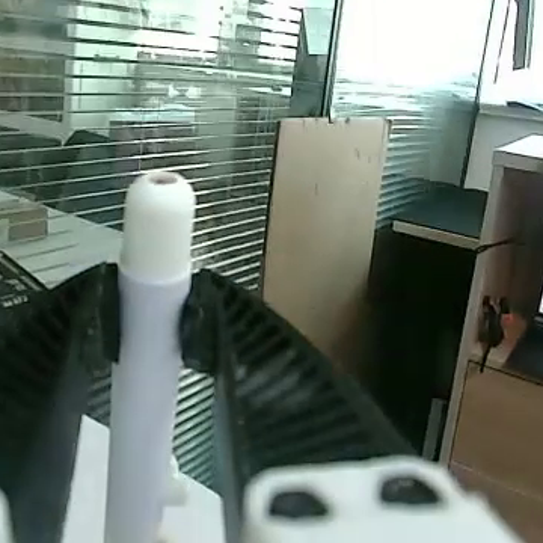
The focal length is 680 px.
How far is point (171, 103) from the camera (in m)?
1.051
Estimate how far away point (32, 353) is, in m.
0.104
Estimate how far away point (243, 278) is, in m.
1.301
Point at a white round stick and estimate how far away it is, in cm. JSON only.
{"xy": [160, 199], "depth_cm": 12.3}
